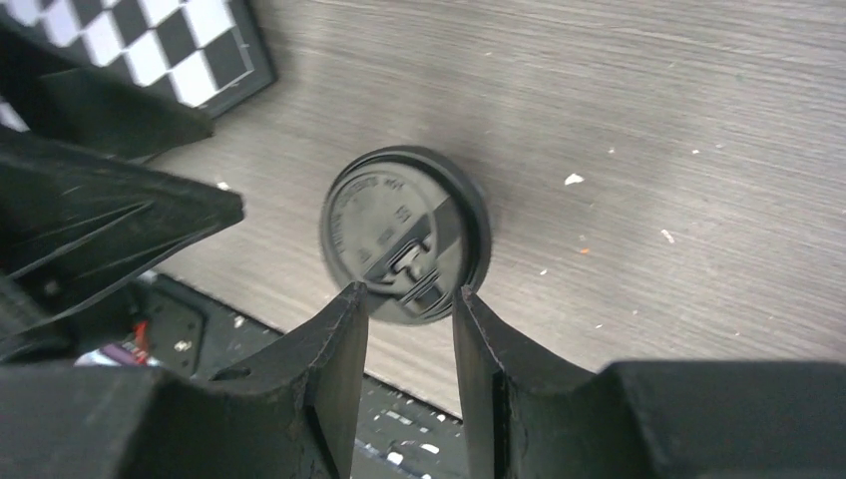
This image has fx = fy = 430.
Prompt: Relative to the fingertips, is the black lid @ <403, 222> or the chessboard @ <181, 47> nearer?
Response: The black lid.

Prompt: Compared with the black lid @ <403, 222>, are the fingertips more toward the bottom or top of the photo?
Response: Bottom.

